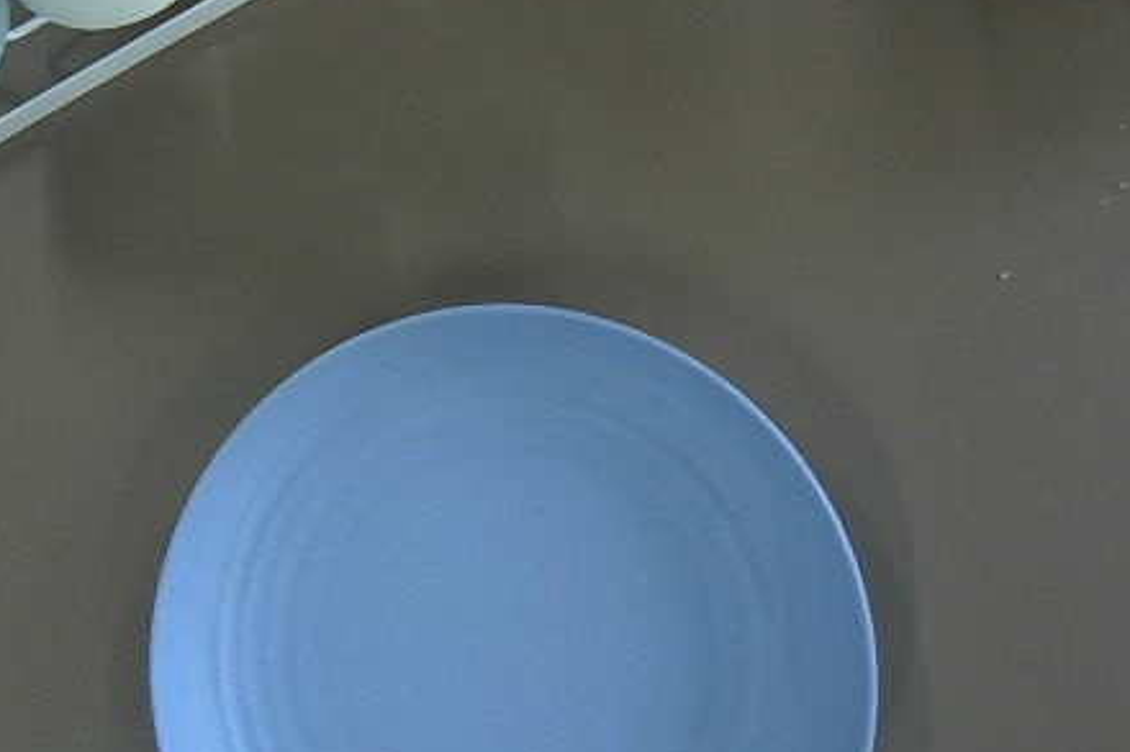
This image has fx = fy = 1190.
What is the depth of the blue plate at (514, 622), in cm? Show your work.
Actual span: about 22.2 cm
Edge pixels: (157, 598), (864, 598)
Span in pixels = 864 - 157 = 707 px
Distance = focal length * actual span / span in pixels = 1190 * 22.2 / 707 = 37.4 cm
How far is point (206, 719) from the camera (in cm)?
38.7
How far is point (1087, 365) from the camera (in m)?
0.387
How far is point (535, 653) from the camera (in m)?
0.392
